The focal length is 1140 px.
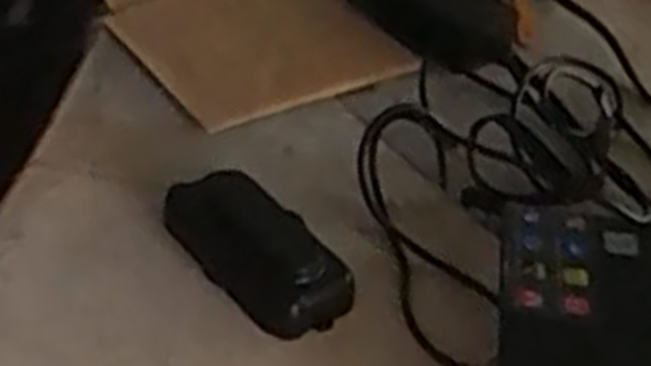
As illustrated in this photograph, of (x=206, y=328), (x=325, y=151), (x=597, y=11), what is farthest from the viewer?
(x=597, y=11)

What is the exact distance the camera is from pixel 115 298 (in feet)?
1.741

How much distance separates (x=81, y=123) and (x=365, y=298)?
0.648 ft

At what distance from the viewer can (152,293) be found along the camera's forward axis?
536 millimetres

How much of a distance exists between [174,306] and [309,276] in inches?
2.59

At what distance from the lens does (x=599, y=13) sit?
758 millimetres

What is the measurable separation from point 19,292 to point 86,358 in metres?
0.055

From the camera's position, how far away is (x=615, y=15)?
2.479ft

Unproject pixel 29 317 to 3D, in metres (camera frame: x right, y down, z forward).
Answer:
(-0.135, 0.061, 0.511)

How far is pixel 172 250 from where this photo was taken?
1.833 ft

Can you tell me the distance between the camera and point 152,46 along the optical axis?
2.209ft

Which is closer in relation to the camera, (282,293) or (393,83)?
(282,293)

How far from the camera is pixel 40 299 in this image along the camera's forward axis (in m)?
0.521

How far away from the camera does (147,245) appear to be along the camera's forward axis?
22.12 inches

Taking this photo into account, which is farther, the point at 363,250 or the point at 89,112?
the point at 89,112

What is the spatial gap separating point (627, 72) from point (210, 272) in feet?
1.006

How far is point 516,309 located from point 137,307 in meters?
0.173

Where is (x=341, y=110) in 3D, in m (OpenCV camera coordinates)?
(0.009, -0.041, 0.649)

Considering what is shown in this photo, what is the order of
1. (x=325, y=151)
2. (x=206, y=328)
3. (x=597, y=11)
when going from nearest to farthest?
1. (x=206, y=328)
2. (x=325, y=151)
3. (x=597, y=11)

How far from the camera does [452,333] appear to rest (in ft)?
1.732

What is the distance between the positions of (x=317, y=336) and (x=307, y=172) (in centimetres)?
12.7

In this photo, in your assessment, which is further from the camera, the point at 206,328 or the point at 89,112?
the point at 89,112

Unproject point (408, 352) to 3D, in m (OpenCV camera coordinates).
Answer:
(0.037, 0.077, 0.515)
